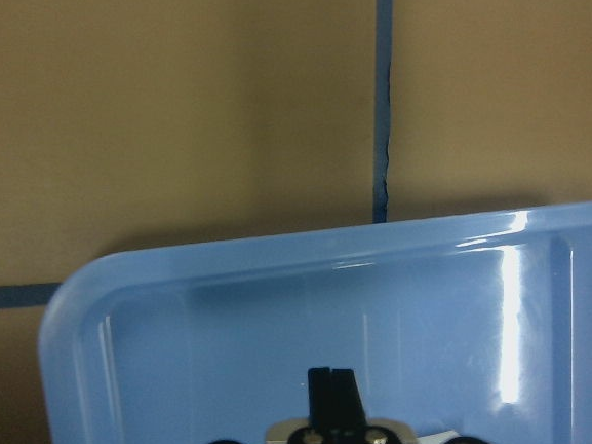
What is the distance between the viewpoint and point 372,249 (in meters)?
0.241

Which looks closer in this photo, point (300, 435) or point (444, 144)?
point (300, 435)

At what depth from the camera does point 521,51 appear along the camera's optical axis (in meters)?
0.297

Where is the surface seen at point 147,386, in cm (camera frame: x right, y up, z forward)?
(-7.5, -8.3, 23.8)

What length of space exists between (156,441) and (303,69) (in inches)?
8.16

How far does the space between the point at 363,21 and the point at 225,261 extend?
152 mm

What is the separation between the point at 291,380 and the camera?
26.3 cm

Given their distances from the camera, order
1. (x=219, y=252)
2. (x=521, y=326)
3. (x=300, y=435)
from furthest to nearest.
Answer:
(x=521, y=326)
(x=219, y=252)
(x=300, y=435)

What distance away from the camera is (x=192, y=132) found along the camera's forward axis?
0.776 feet

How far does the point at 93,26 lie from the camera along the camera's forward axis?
0.218 metres

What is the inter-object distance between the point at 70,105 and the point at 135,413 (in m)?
0.152

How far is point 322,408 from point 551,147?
261 millimetres

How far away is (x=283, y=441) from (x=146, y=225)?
0.473 ft

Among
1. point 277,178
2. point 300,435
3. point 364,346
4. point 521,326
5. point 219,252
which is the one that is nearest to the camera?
point 300,435

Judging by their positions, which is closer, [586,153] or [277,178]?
[277,178]

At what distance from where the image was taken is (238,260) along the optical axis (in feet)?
0.721

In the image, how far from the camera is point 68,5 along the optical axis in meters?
0.214

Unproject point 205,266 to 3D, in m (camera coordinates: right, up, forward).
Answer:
(-0.041, -0.020, 0.215)

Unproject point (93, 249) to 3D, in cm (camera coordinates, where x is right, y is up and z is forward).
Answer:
(-9.6, -1.3, 22.6)

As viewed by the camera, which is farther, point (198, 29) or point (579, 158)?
point (579, 158)

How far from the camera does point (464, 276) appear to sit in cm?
29.5

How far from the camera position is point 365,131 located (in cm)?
26.7

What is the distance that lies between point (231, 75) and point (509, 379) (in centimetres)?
25.8
